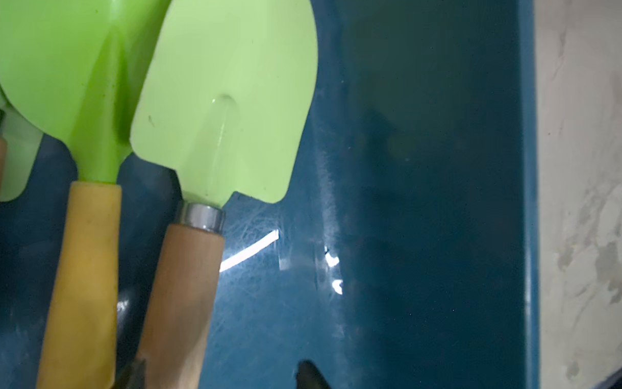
- Please tell me the depth of point (x=406, y=349) as seen from the camera. Use centimeters.
- 17.4 cm
- Taking depth into account, what's the distance between point (x=526, y=5) and point (x=39, y=246), in centimeters?
- 17.1 cm
- Guess how far point (x=526, y=5) is from the lens. Use centimeters.
- 10.8 cm
- how far away is point (x=406, y=349) from point (x=331, y=98)
Use centimeters.
- 10.9 cm
- Quick one: depth of point (x=134, y=183), in centimeters?
- 12.0 cm
- Estimate the camera's range to point (x=331, y=98). Use centimeters.
- 15.5 cm
